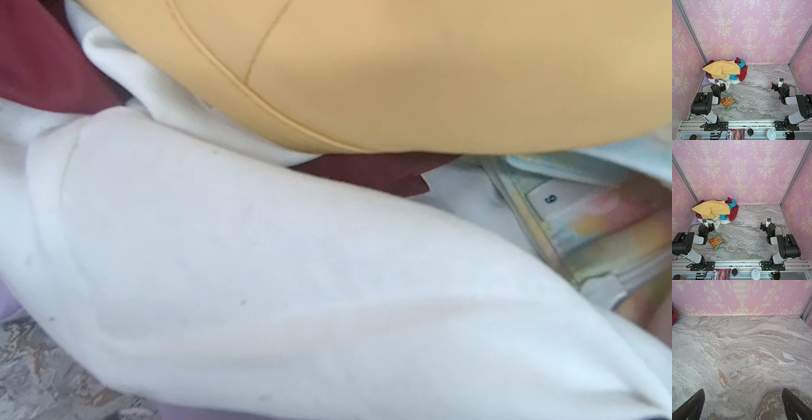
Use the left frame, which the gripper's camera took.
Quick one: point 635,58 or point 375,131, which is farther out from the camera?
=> point 375,131
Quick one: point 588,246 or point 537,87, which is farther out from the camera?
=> point 588,246
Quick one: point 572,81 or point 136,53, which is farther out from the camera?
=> point 136,53
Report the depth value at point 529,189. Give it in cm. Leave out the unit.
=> 14.8
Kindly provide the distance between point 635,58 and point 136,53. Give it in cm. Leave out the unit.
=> 10.2
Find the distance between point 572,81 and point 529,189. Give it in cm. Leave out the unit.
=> 7.5
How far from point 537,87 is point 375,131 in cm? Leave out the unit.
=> 3.2
